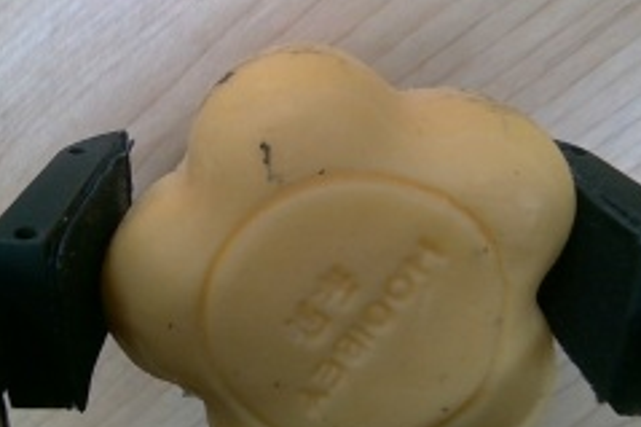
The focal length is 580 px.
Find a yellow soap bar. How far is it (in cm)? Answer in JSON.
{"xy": [331, 259], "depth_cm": 6.0}
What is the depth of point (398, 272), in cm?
6.0
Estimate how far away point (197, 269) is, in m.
0.062
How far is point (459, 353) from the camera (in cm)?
6.3
